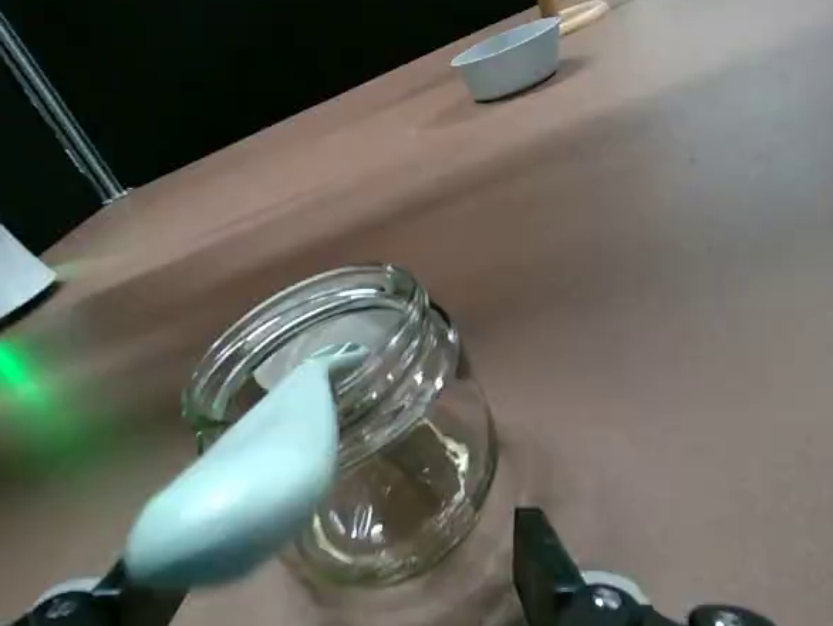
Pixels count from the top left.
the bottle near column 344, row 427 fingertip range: 4 centimetres
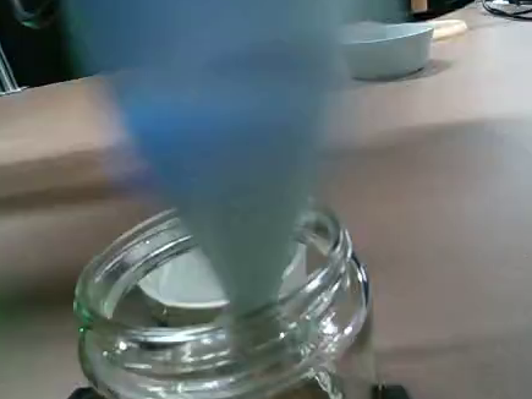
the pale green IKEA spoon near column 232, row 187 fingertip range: 7 centimetres
